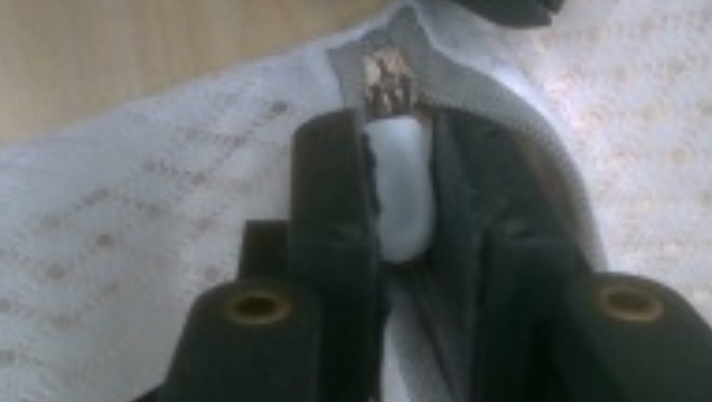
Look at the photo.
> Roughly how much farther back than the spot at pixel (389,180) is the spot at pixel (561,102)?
25 millimetres.
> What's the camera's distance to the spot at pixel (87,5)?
137 millimetres.
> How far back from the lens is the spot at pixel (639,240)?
114 millimetres.
